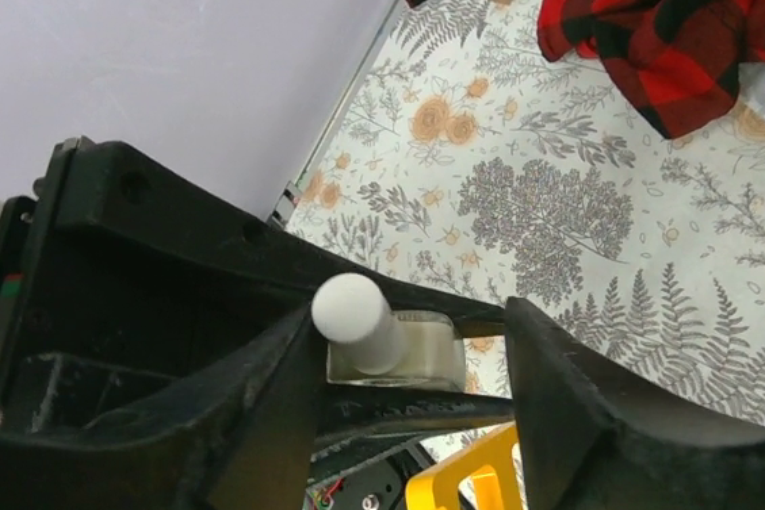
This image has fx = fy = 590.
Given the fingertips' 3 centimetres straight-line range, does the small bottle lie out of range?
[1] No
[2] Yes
[1]
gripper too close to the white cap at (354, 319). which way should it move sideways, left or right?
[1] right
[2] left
[1]
